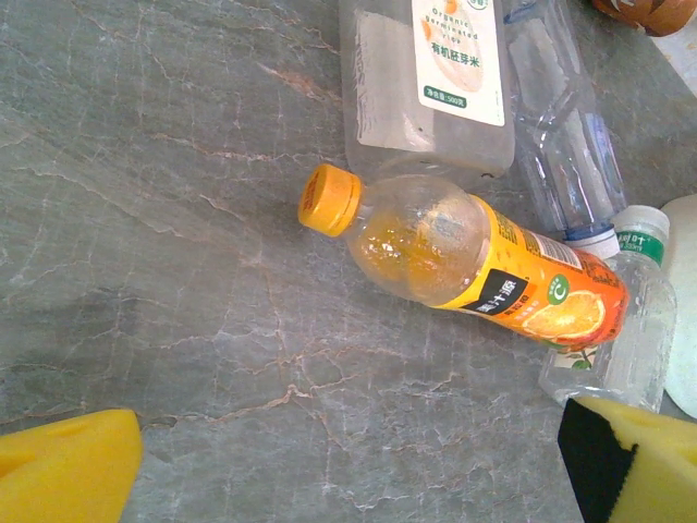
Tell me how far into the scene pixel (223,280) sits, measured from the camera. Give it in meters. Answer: 0.201m
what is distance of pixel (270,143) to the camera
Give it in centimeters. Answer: 22.0cm
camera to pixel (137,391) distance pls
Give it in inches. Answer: 7.0in
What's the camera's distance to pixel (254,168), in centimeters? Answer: 21.5cm
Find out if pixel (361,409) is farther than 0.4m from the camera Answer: Nope
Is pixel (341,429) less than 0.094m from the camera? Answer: Nope
